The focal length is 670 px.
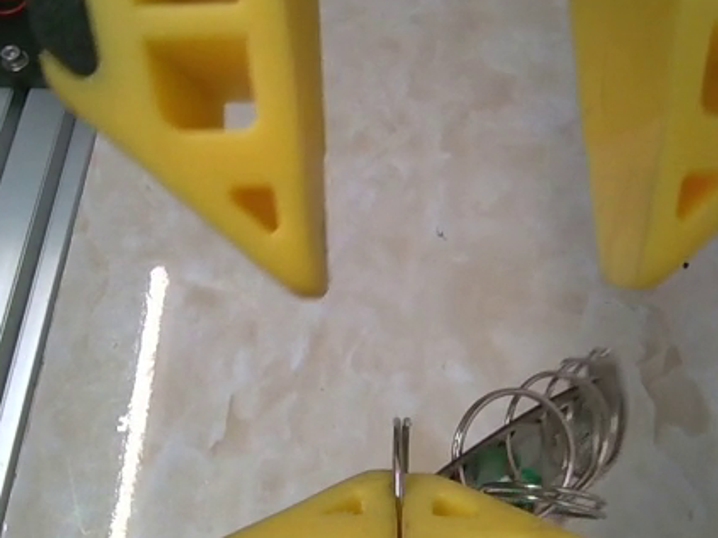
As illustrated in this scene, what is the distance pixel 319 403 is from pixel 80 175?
0.552 feet

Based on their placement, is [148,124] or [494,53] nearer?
[148,124]

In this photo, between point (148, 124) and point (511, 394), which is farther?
point (511, 394)

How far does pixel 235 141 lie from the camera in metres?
0.073

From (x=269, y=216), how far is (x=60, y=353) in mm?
253

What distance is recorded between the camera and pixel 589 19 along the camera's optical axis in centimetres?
9.6

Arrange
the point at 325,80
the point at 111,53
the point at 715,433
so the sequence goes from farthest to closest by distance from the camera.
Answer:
the point at 325,80
the point at 715,433
the point at 111,53

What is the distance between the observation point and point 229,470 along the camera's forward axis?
277 mm

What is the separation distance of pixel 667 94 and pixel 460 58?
1.032ft

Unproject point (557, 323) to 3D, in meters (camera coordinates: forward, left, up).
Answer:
(0.301, -0.091, -0.025)

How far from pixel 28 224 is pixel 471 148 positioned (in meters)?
0.220

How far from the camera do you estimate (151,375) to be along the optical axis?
29.4 cm

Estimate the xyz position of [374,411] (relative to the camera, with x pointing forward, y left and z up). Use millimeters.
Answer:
(286, -7, -61)

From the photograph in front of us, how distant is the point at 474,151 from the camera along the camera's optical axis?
340 millimetres

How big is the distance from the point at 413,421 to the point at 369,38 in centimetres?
21.5

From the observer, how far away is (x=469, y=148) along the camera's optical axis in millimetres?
341

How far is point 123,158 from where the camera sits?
34.1cm

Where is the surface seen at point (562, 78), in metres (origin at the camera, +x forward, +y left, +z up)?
(0.359, -0.112, 0.105)

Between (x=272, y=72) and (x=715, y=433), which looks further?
(x=715, y=433)

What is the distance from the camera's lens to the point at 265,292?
30.9 cm

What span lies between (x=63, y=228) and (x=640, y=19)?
305 millimetres

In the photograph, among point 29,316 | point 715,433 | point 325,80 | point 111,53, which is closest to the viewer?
point 111,53

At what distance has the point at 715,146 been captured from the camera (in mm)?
71
